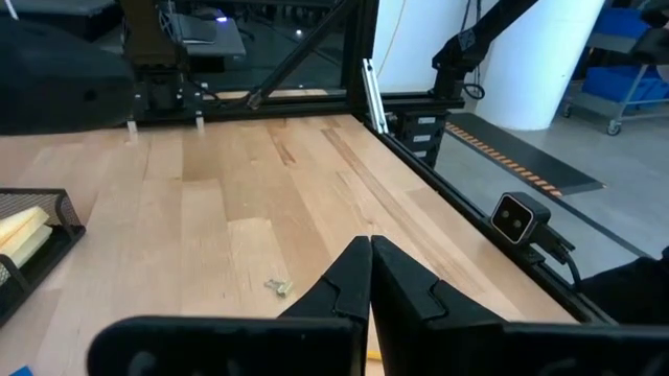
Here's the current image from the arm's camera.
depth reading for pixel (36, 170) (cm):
43.7
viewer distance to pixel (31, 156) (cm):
46.6
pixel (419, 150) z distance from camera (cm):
80.8
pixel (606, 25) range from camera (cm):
300.1
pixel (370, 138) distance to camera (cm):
61.3
